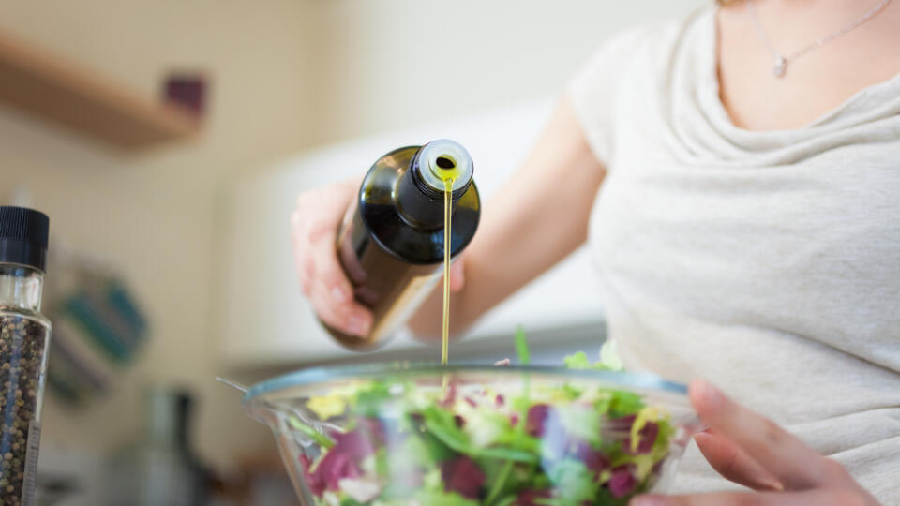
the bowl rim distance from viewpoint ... 66 cm
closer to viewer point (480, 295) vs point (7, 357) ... Point (7, 357)
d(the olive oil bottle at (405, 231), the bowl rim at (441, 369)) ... 23 cm
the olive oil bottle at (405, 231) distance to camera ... 87 cm
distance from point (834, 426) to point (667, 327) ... 16 cm
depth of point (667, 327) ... 102 cm
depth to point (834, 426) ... 90 cm
